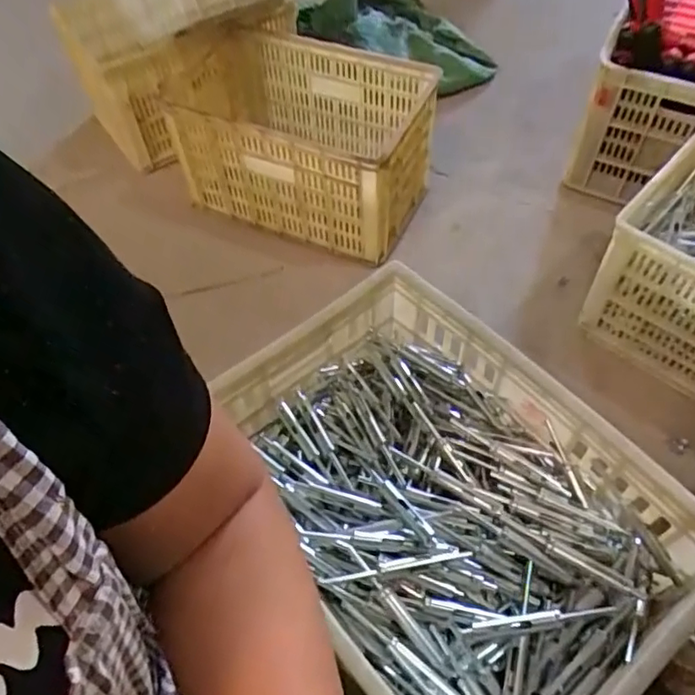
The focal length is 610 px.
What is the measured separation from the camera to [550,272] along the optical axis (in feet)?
4.055

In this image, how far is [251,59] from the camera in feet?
3.970

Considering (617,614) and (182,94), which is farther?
(182,94)

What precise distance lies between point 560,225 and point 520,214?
0.084m

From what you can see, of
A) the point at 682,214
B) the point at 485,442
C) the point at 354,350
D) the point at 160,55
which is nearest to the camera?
the point at 485,442

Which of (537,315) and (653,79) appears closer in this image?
(653,79)

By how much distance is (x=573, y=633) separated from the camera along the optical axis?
1.996 feet

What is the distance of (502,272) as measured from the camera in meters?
1.294

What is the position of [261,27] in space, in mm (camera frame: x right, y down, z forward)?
(-165, -611, 1163)

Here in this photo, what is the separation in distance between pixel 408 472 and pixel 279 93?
89.4 centimetres

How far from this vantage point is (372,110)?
118.0 centimetres

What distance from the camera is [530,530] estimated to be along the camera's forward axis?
668mm

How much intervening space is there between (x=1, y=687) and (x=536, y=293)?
1.197m

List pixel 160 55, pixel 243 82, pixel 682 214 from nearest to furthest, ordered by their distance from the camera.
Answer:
pixel 682 214 → pixel 160 55 → pixel 243 82

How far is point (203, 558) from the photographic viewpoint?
12.24 inches

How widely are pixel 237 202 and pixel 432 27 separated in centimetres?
51.9

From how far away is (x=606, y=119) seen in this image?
3.842 feet

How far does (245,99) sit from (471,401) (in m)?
0.852

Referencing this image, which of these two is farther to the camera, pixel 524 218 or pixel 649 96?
pixel 524 218

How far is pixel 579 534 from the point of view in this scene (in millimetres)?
663

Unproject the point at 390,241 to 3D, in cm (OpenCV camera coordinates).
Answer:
(8.1, -19.8, 114.0)

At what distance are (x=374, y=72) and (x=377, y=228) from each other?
275 mm

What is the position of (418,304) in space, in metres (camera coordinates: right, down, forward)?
(0.091, -0.054, 0.775)
